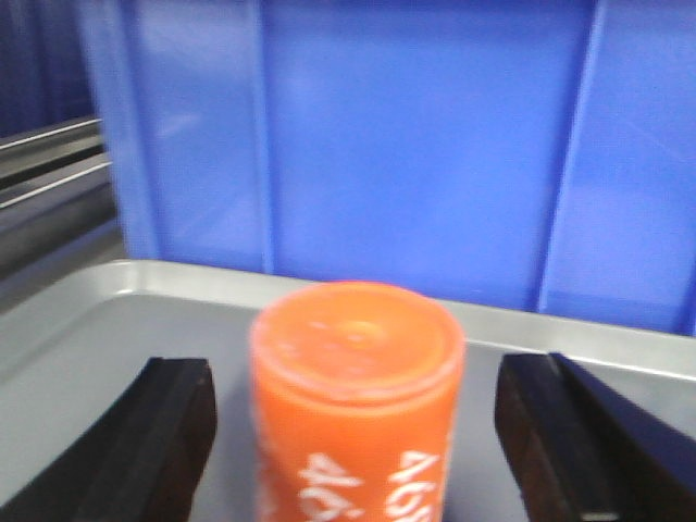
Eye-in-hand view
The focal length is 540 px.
[request] Find the depth of the spot near (413, 143). I need it in metres.
[reply] 0.242
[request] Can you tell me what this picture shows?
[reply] An orange cylindrical object with white markings sits between two dark gripper fingers, with a grey surface and blue panels behind it.
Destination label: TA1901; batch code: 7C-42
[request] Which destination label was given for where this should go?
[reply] TA1901
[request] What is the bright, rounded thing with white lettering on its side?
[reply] An orange cylinder, possibly a bottle or cap
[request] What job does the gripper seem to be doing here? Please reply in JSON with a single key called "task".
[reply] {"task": "picking up or placing an orange cylindrical object"}
[request] Depth reading at the spot near (356, 381), in metres?
[reply] 0.102
